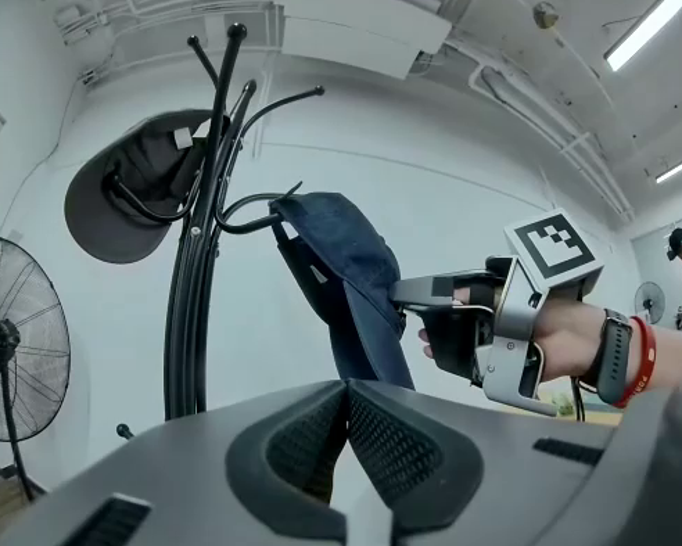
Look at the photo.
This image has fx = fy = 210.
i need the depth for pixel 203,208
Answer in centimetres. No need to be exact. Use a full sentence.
The z-distance from the camera to pixel 203,208 is 25 centimetres.

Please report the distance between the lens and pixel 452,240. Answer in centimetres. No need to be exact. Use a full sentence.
From the lens, pixel 452,240 is about 114 centimetres away.

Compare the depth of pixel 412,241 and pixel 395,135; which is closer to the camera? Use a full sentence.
Between pixel 412,241 and pixel 395,135, the one that comes first in depth is pixel 412,241.

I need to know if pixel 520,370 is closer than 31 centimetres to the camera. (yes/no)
Yes

